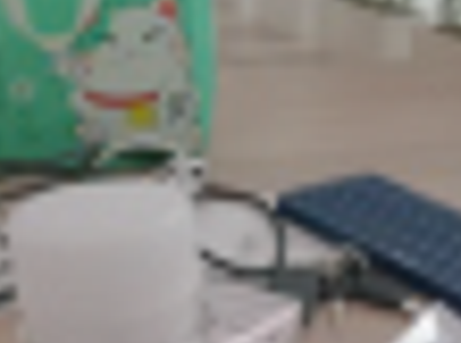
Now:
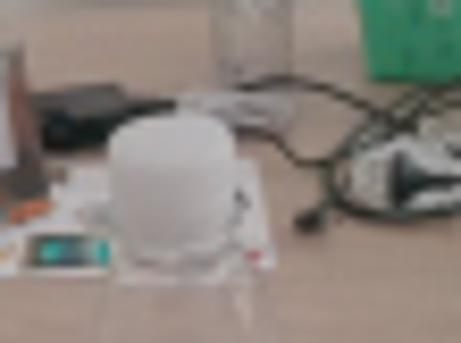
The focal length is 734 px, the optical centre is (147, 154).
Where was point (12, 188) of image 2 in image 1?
out of view
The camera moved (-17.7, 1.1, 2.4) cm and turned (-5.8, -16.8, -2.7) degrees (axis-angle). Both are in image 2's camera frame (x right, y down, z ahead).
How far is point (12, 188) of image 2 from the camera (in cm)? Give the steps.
In image 1: out of view, so can't triangulate
Depth by eye: about 49.3 cm
